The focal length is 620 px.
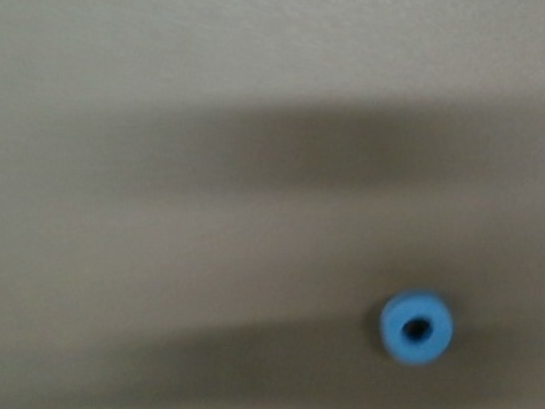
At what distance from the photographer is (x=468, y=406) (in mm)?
230

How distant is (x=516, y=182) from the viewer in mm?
209

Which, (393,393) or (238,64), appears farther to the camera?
(393,393)

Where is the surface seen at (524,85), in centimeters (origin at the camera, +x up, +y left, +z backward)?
(4.1, -8.6, -20.1)

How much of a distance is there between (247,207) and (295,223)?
0.057 ft

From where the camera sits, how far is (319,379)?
232 millimetres

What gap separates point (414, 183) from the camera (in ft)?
0.696

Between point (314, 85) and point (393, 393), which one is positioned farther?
point (393, 393)

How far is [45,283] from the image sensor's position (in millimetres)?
231

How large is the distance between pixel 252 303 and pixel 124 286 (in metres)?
0.045

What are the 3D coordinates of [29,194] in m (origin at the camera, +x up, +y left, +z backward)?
(0.003, 0.081, -0.224)

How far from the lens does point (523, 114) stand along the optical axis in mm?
204

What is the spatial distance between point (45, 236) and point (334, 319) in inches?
4.09

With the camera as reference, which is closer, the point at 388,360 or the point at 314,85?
the point at 314,85

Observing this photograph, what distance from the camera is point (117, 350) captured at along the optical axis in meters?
0.234

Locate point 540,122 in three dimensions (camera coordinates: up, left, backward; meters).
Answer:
(0.028, -0.093, -0.204)

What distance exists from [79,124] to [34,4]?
40mm

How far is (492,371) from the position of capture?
226 millimetres

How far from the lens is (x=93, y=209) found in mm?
223

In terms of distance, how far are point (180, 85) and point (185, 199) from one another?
3.8 centimetres

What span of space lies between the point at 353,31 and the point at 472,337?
11.9 cm
